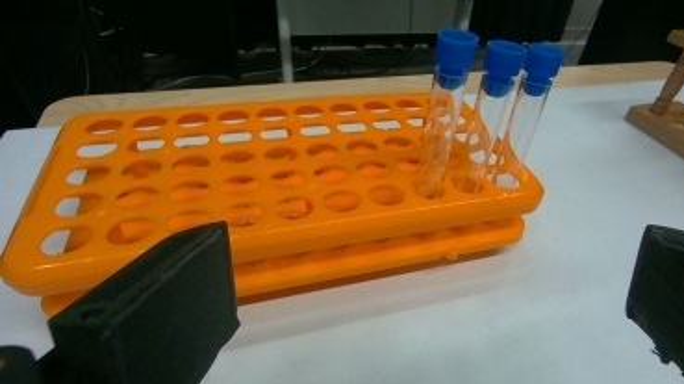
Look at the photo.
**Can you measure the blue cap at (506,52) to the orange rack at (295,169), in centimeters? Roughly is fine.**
11 cm

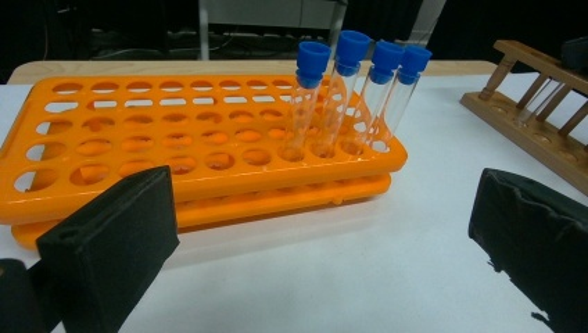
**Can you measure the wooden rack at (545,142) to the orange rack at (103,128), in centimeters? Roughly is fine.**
43 cm

